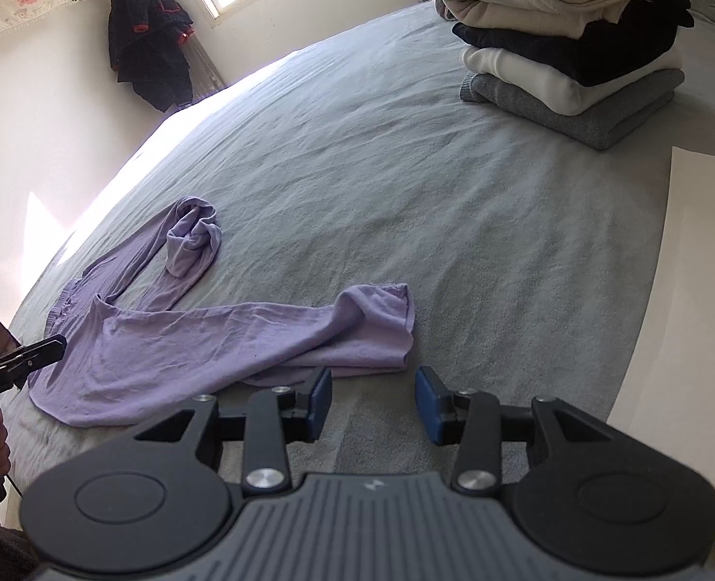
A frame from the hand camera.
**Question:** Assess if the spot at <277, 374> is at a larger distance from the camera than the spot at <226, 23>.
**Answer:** no

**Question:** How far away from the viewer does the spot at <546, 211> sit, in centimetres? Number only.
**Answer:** 19.7

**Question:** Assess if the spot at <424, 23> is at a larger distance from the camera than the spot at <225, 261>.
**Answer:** yes

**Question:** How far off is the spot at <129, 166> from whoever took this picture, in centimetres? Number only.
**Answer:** 128.3

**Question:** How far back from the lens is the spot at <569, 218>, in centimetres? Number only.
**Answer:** 18.6

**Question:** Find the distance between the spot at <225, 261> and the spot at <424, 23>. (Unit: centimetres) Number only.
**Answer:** 84.8

